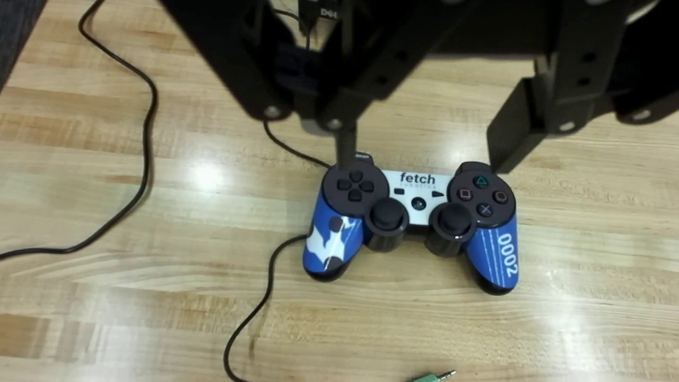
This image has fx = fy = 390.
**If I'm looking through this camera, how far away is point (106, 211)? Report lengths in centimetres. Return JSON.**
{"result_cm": 24.3}

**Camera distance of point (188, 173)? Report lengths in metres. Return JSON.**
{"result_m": 0.258}

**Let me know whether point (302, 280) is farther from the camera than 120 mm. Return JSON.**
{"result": true}

